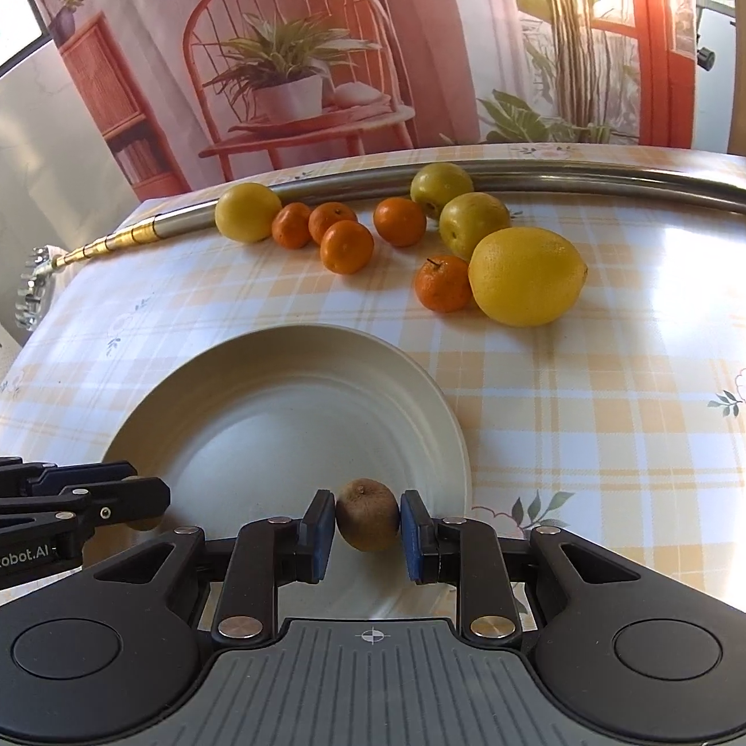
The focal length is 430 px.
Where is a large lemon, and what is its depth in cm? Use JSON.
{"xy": [529, 275], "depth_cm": 19.4}
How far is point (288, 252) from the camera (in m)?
0.33
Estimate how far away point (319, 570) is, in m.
0.10
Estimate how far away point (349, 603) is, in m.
0.16
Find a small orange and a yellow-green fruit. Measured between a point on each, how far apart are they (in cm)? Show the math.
Small orange: pixel (347, 244), depth ~ 27.3 cm
Yellow-green fruit: pixel (436, 185), depth ~ 27.7 cm
Difference across the image ~ 8.0 cm
Depth difference = 27.7 - 27.3 = 0.4 cm
Total distance = sqrt(difference across the image**2 + depth difference**2) = sqrt(8.0**2 + 0.4**2) = 8.0 cm
